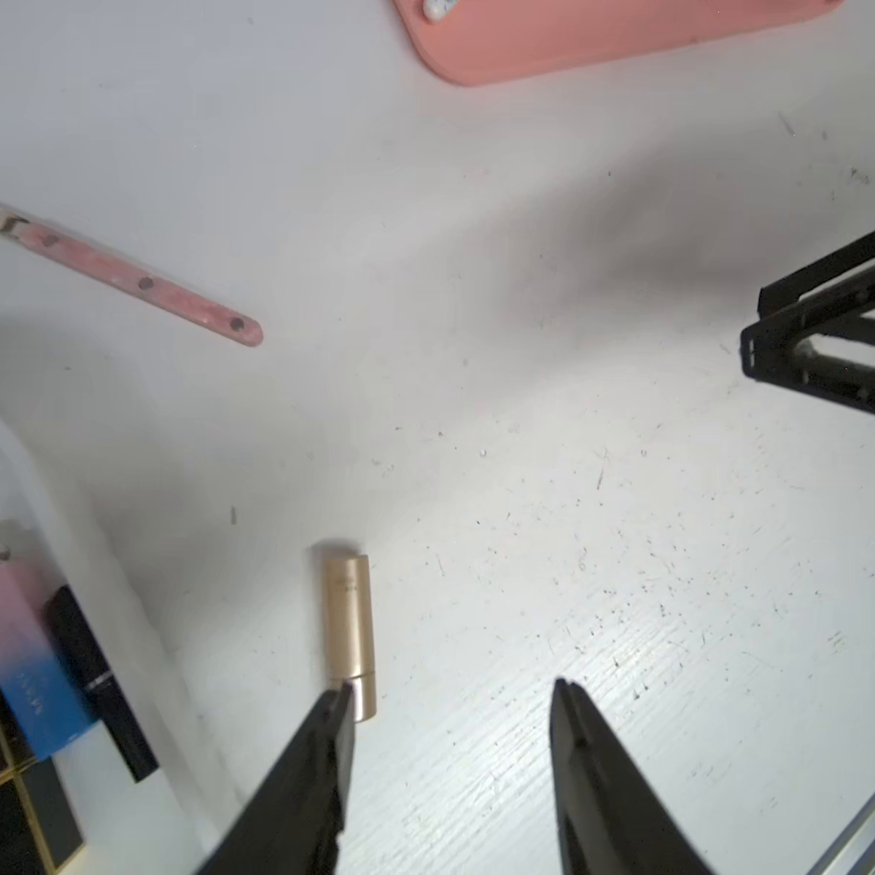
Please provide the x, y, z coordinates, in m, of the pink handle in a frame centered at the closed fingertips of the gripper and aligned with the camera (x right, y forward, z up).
[-0.193, 0.138, 0.133]
